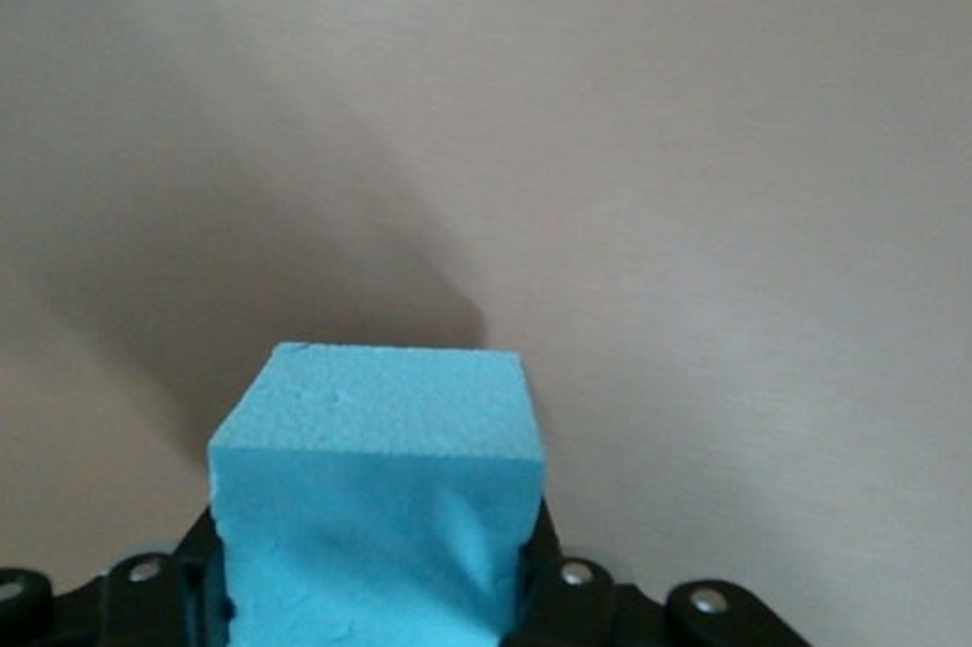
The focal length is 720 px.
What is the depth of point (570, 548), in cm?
20.1
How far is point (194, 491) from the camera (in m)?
0.201
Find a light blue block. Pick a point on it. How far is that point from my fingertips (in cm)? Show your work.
Where the fingertips would meet: at (383, 532), depth ≈ 16.4 cm
Light blue block: at (379, 470), depth ≈ 12.1 cm
Forward = object depth - fingertip depth = 12.1 - 16.4 = -4.3 cm
Right of the fingertips ≈ 0.2 cm
Down from the fingertips ≈ -2.7 cm
Distance = sqrt(forward^2 + right^2 + down^2) = sqrt((-4.3)^2 + 0.2^2 + (-2.7)^2) = 5.1 cm
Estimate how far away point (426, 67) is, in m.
0.179
